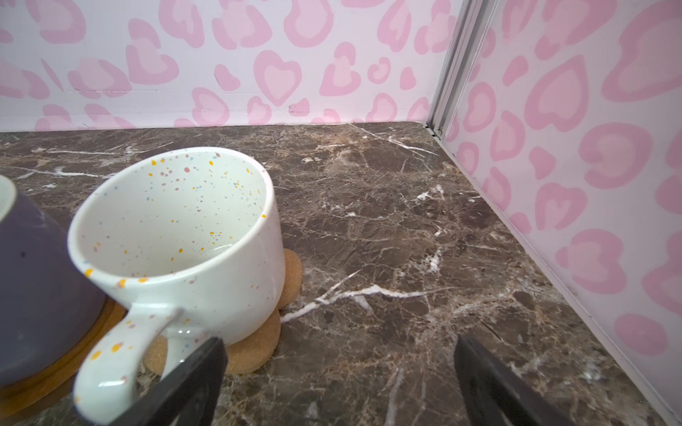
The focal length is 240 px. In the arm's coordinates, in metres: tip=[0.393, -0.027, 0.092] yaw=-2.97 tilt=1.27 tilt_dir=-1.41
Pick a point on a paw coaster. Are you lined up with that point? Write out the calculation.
Paw coaster: at (258, 346)
Spot straight below the gripper: (331, 399)
Gap right in the picture ≈ -0.051 m
Gap up in the picture ≈ 0.026 m
Picture right, in the arm's axes = (cos(yaw), sin(yaw)) = (cos(-2.97), sin(-2.97)) = (-0.985, -0.171)
Picture up, in the arm's axes = (-sin(yaw), cos(yaw)) = (0.171, -0.985)
Move = gap right × picture right + gap up × picture up = -0.051 × (-0.985, -0.171) + 0.026 × (0.171, -0.985) = (0.055, -0.017) m
New position = tip + move = (0.393, -0.027) + (0.055, -0.017) = (0.448, -0.044) m
Length of the move = √(0.055² + (-0.017)²) = 0.058 m
Lined up (within 0.02 m)? 0.058 ≥ 0.02, so no
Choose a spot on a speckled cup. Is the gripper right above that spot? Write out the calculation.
Speckled cup: at (177, 228)
Spot straight below the gripper: (331, 399)
Gap right in the picture ≈ -0.111 m
Gap up in the picture ≈ 0.081 m
Picture right, in the arm's axes = (cos(yaw), sin(yaw)) = (cos(-2.97), sin(-2.97)) = (-0.985, -0.171)
Picture up, in the arm's axes = (-sin(yaw), cos(yaw)) = (0.171, -0.985)
Move = gap right × picture right + gap up × picture up = -0.111 × (-0.985, -0.171) + 0.081 × (0.171, -0.985) = (0.123, -0.061) m
New position = tip + move = (0.393, -0.027) + (0.123, -0.061) = (0.516, -0.088) m
Length of the move = √(0.123² + (-0.061)²) = 0.137 m
Lined up (within 0.02 m)? 0.137 ≥ 0.02, so no
